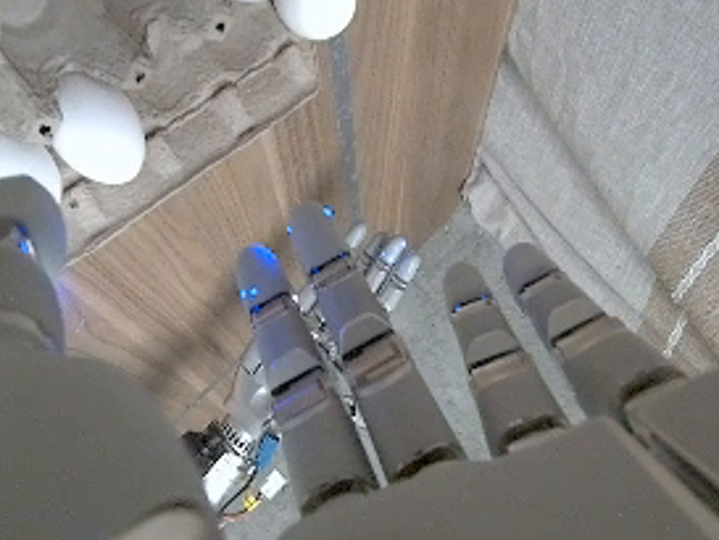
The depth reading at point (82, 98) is 273 millimeters.
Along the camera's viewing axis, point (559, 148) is 755 millimeters out.
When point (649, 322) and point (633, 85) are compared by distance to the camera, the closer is point (633, 85).
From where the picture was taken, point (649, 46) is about 569 millimeters away.
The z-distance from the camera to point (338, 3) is 332 millimeters.
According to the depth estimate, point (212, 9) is 293 millimeters from the camera.
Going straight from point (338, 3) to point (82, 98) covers 143 millimeters.
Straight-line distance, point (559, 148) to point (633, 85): 150 millimeters.
